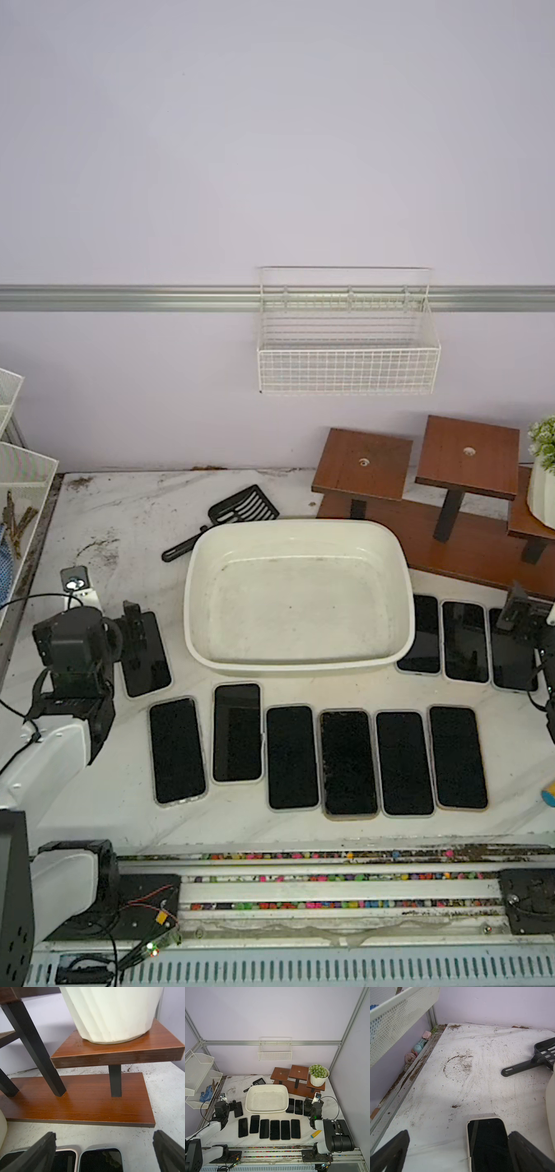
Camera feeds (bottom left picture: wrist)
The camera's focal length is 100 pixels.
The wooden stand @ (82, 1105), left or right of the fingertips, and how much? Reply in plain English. Roughly 5.3 cm left.
